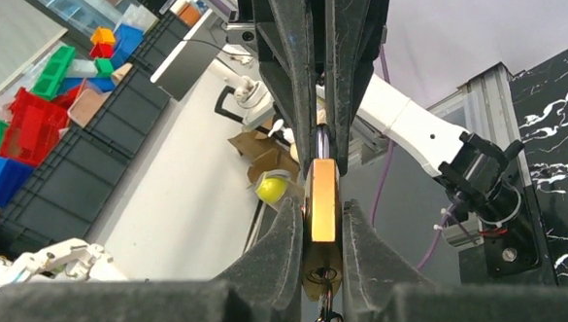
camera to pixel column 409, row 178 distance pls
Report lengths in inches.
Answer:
31 in
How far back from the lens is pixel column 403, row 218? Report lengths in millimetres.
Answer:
729 mm
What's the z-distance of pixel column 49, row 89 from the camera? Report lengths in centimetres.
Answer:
238 cm
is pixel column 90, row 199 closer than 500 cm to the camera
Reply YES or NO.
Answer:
YES
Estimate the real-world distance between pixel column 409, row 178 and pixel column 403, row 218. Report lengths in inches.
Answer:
4 in
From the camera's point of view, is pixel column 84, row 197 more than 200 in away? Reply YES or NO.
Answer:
NO
